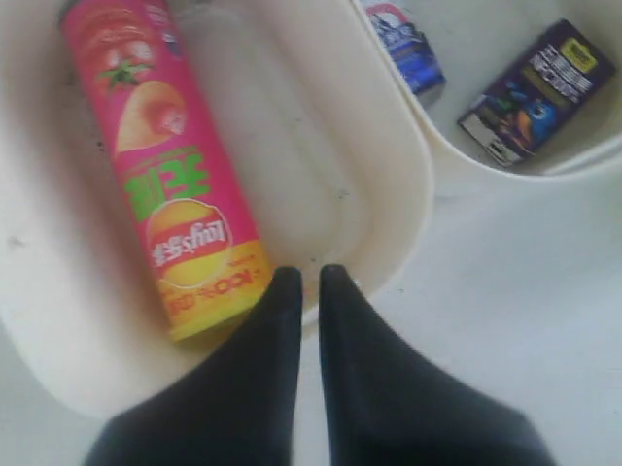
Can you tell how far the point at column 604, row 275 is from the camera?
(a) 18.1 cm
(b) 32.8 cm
b
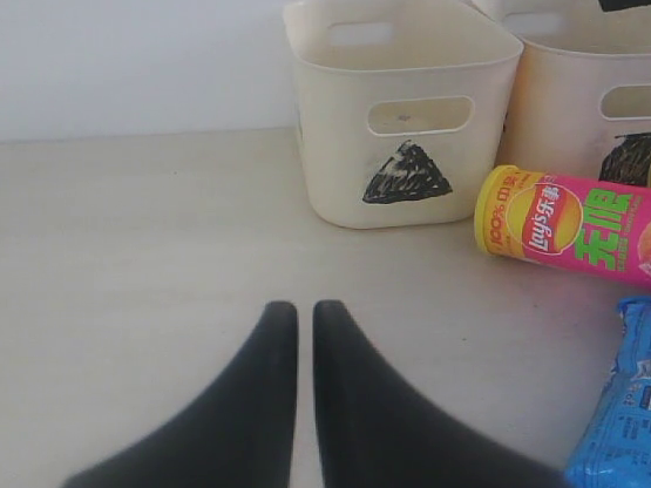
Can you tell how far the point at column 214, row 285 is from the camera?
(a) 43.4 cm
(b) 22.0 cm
a
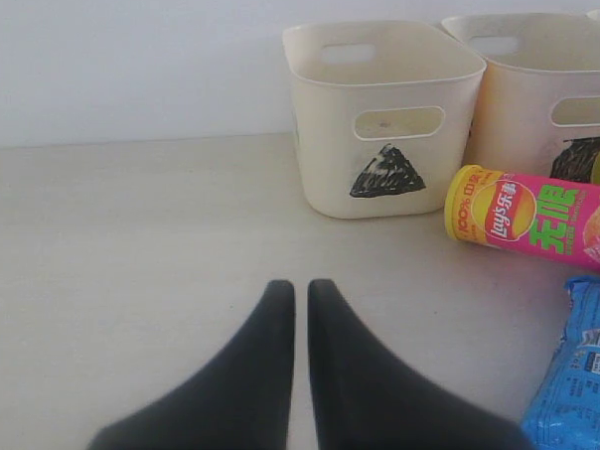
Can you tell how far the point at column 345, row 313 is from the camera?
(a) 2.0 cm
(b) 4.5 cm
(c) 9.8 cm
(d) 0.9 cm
c
